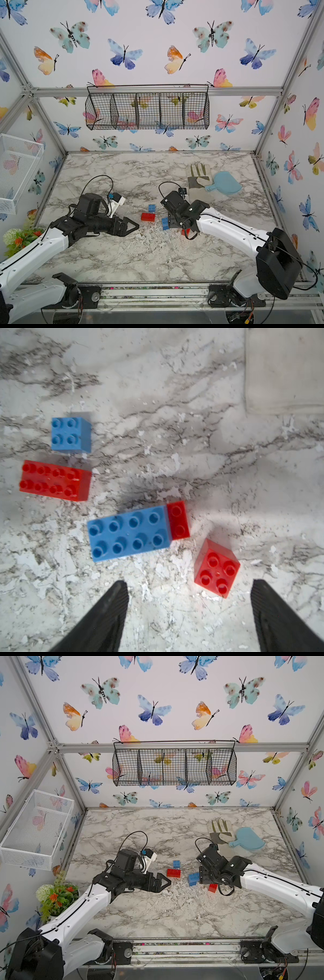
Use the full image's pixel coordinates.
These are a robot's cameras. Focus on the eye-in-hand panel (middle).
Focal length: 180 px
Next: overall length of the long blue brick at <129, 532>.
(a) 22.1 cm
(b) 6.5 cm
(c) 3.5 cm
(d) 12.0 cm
b
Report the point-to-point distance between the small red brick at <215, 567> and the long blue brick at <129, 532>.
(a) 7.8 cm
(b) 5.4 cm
a
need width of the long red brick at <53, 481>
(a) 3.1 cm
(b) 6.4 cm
a
